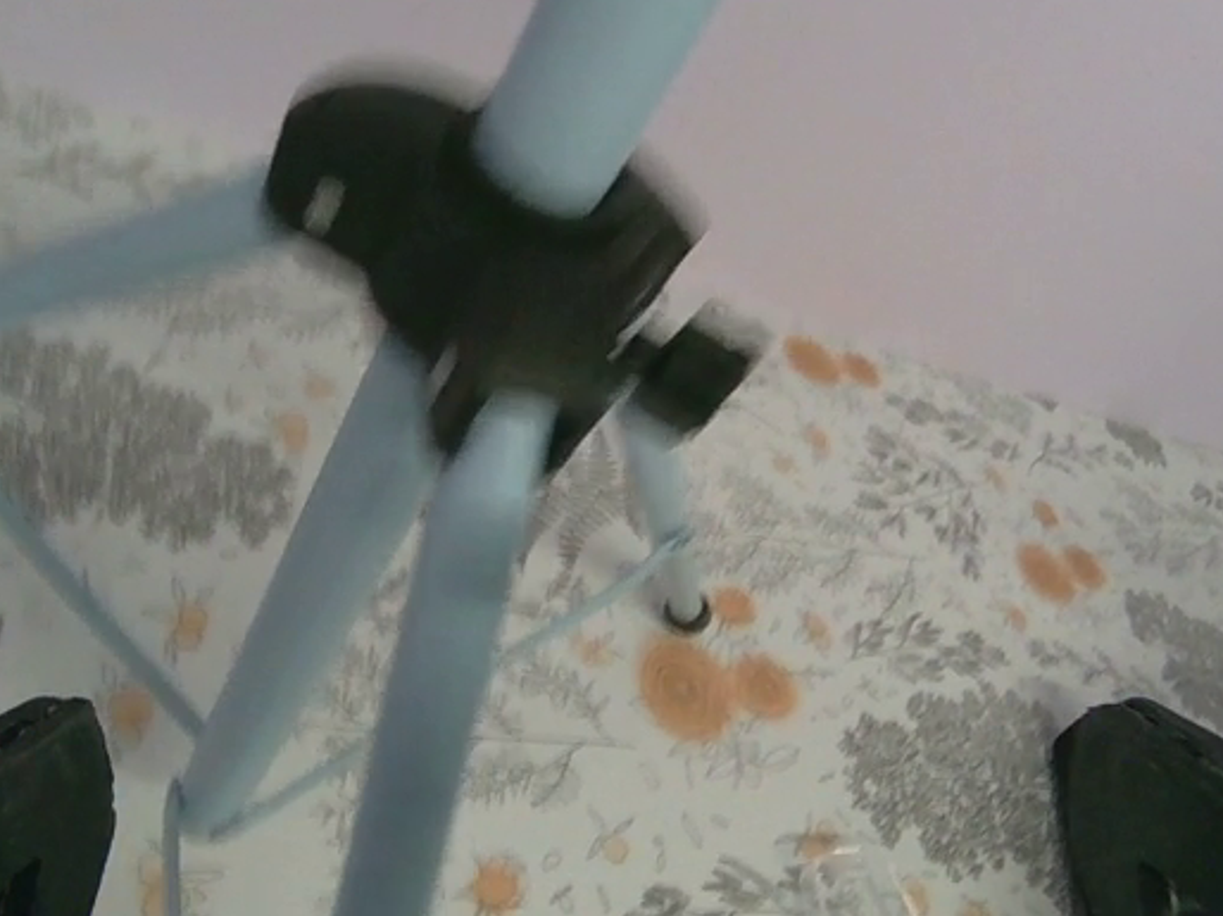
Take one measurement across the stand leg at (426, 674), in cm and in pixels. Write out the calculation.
True size: about 1.2 cm
Edge pixels: (393, 666), (485, 689)
Apparent size = sqrt((485 - 393)^2 + (689 - 666)^2) = 95 px
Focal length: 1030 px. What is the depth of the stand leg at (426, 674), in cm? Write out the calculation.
Distance from the camera = focal length * true size / apparent size = 1030 * 1.2 / 95 = 13.0 cm
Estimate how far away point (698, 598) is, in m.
0.429
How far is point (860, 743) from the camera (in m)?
0.447
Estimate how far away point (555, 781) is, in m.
0.372
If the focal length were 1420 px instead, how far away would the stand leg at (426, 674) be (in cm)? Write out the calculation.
Distance from the camera = focal length * true size / apparent size = 1420 * 1.2 / 95 = 17.9 cm
